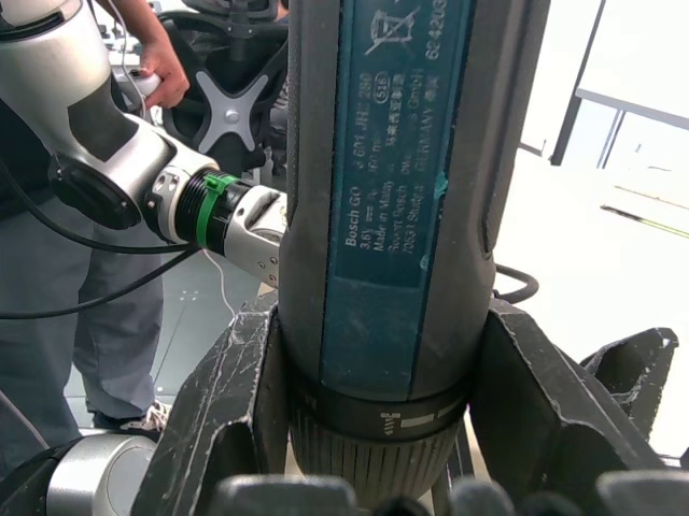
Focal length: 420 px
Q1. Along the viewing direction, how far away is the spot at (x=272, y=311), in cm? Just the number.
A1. 7.7

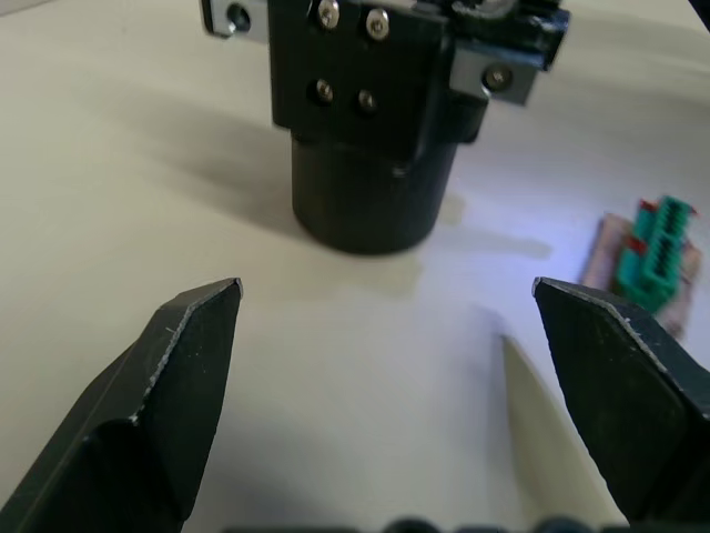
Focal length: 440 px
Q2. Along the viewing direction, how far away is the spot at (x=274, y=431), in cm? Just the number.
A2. 9.2

